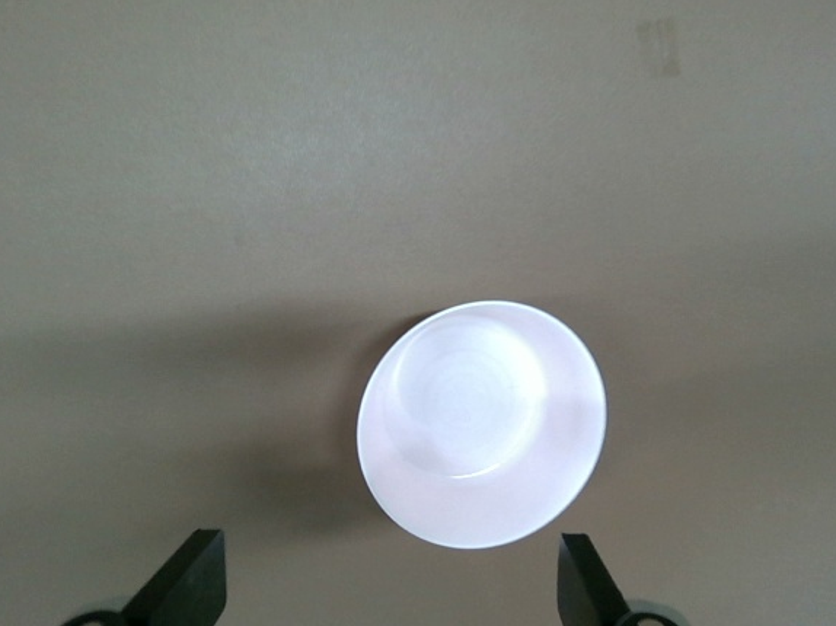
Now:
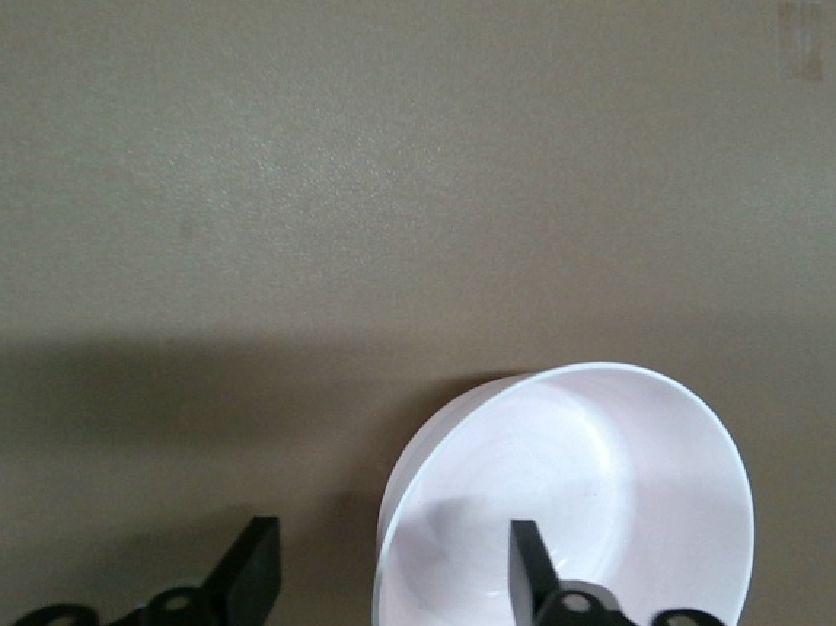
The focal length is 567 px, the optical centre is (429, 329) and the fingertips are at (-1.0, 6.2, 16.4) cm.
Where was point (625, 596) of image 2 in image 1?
[542, 452]
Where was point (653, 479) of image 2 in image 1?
[555, 377]
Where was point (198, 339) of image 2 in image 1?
[252, 305]
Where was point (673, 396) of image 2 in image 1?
[548, 324]
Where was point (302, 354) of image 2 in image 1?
[314, 308]
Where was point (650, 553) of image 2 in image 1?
[556, 423]
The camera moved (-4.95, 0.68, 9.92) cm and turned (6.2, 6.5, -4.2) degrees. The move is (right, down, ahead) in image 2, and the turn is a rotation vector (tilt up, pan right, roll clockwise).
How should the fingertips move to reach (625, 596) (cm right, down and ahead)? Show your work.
Match in image 1: (542, 452)
Lens distortion: small
Without the rotation = (542, 452) rotated by (-6.2, -6.5, 4.2) degrees = (467, 521)
Shift in x = 467 - 625 = -158 px
Pixels from centre = 467 - 429 = 38 px
Depth = (focal length * move right - pixels from centre * move ahead) / shift = (567 * (-4.95) - 38 * 9.92) / (-158) = (-2806.65 - 376.96) / (-158) = -3183.61 / (-158) = 20.1 cm
Right of the camera = (x - centre x) * depth / focal length = (625 - 429) * 20.1 / 567 = 6.9 cm
Down from the camera = (y - centre y) * depth / focal length = (596 - 329) * 20.1 / 567 = 9.5 cm
From the fingertips = (right, down, depth) - fingertips = (6.9, 9.5, 20.1) - (-1.0, 6.2, 16.4) = (7.9, 3.3, 3.7) cm
Is that point where the fingertips would close? no
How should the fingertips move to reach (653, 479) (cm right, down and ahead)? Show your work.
Match in image 1: (555, 377)
Lens distortion: small
Without the rotation = (555, 377) rotated by (-6.2, -6.5, 4.2) degrees = (484, 445)
Shift in x = 484 - 653 = -169 px
Pixels from centre = 484 - 429 = 55 px
Depth = (focal length * move right - pixels from centre * move ahead) / shift = (567 * (-4.95) - 55 * 9.92) / (-169) = (-2806.65 - 545.6) / (-169) = -3352.25 / (-169) = 19.8 cm
Right of the camera = (x - centre x) * depth / focal length = (653 - 429) * 19.8 / 567 = 7.8 cm
Down from the camera = (y - centre y) * depth / focal length = (479 - 329) * 19.8 / 567 = 5.2 cm
From the fingertips = (right, down, depth) - fingertips = (7.8, 5.2, 19.8) - (-1.0, 6.2, 16.4) = (8.8, -1.0, 3.4) cm
Is that point where the fingertips would close? no
